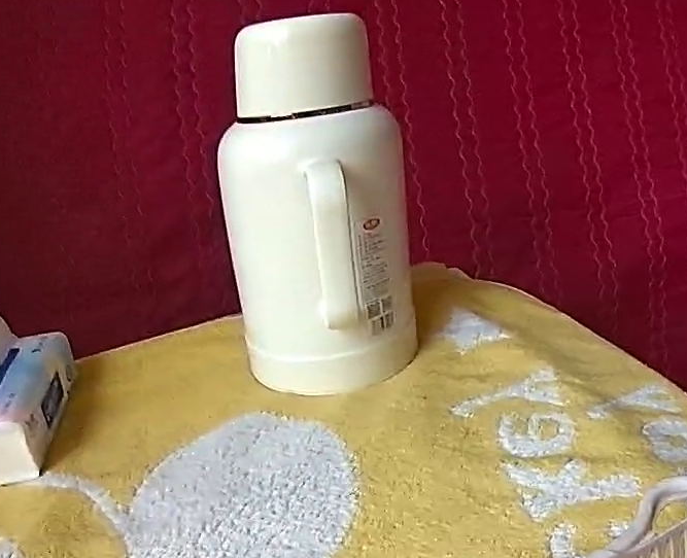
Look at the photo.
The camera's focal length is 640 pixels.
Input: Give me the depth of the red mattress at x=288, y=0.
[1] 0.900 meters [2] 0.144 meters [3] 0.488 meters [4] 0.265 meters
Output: 1
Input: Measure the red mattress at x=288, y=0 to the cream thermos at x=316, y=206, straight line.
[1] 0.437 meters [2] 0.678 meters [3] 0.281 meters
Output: 2
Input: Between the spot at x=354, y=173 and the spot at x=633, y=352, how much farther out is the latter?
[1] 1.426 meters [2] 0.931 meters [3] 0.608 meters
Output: 3
